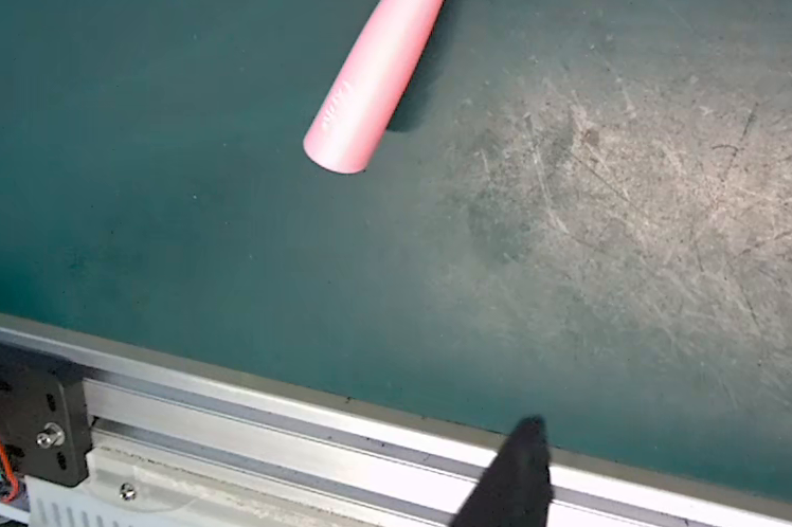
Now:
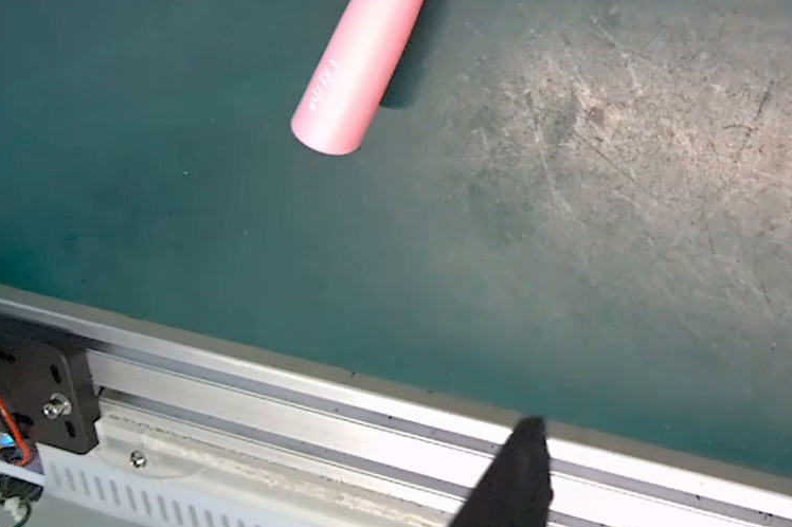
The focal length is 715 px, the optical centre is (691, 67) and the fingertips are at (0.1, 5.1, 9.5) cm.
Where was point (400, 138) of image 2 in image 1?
[405, 161]
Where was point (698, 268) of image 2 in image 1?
[687, 286]
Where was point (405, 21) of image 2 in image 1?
[414, 46]
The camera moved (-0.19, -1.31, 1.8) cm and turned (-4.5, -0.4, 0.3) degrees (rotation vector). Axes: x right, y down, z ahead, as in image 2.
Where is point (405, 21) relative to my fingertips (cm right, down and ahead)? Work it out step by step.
Match in image 1: (414, 46)
Lens distortion: small
With the camera's turn undone = (414, 46) rotated by (4.5, 0.4, -0.3) degrees = (418, -9)
Shift in y = -9 − 21 = -30 px
Pixels from centre = -9 − 67 = -76 px
Depth = (focal length × move down − pixels from centre × move ahead) / shift = (715 × (-1.31) − (-76) × 1.8) / (-30) = (-936.65 − (-136.8)) / (-30) = -799.85 / (-30) = 26.7 cm
Right of the camera = (x − centre x) × depth / focal length = (405 − 691) × 26.7 / 715 = -10.7 cm
Down from the camera = (y − centre y) × depth / focal length = (21 − 67) × 26.7 / 715 = -1.7 cm
Offset = (right, down, depth) − fingertips = (-10.7, -1.7, 26.7) − (0.1, 5.1, 9.5) = (-10.8, -6.8, 17.2) cm
Would the fingertips close on that exact spot? no
